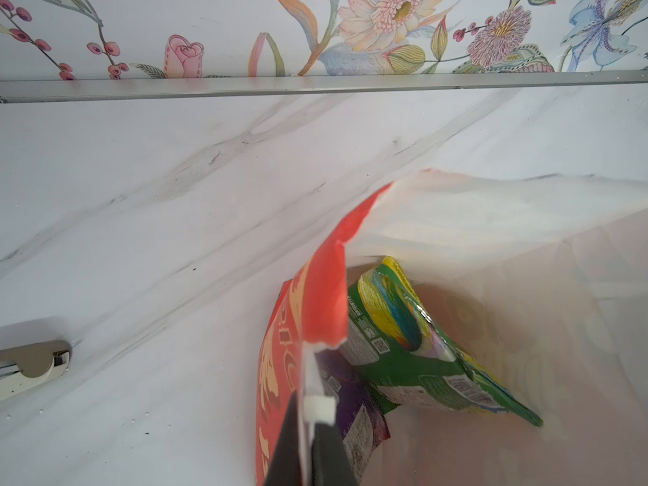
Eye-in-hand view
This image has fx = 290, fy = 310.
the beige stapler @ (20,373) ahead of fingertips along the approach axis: 10.9 cm
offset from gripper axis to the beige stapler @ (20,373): 24.2 cm left, 11.2 cm down
